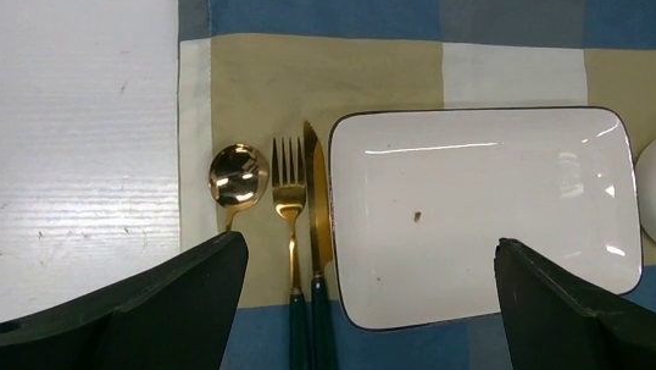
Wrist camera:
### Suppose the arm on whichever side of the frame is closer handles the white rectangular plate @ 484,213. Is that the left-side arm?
no

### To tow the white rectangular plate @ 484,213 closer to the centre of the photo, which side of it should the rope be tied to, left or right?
left

